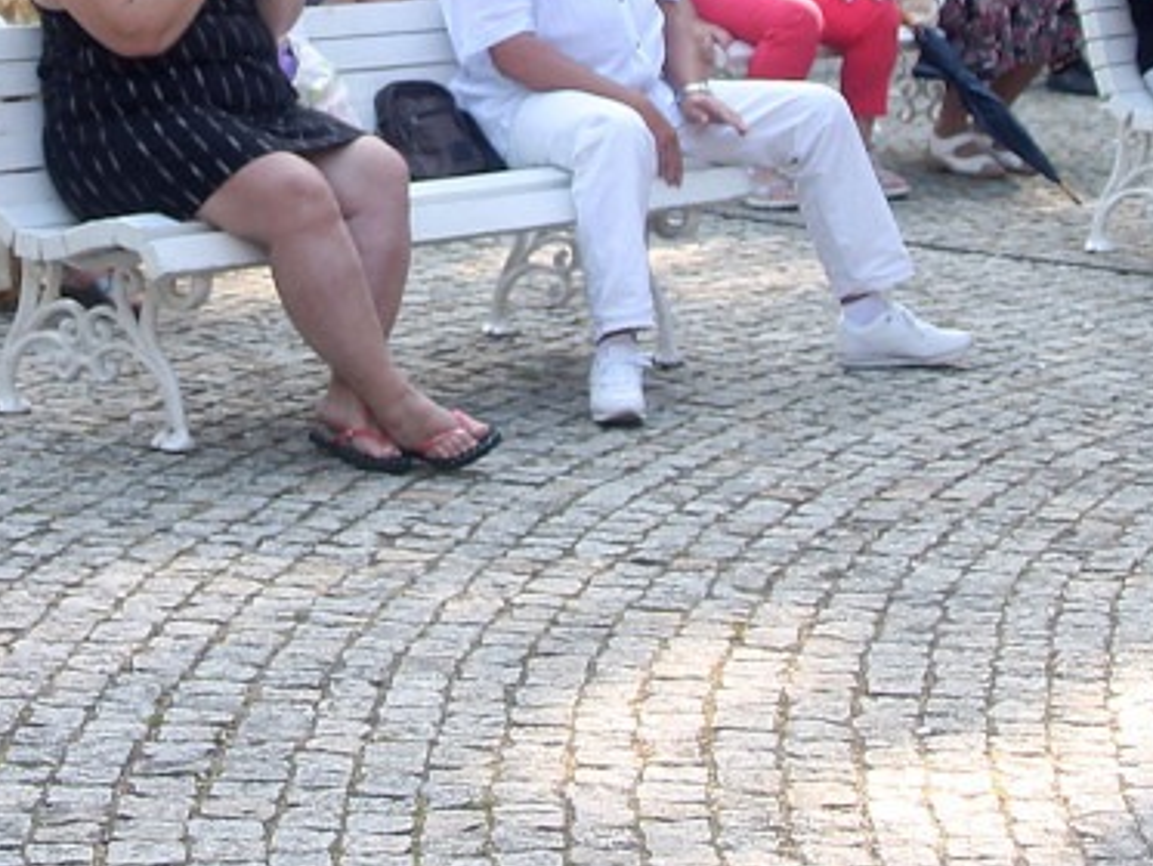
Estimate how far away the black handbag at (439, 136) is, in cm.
769.5
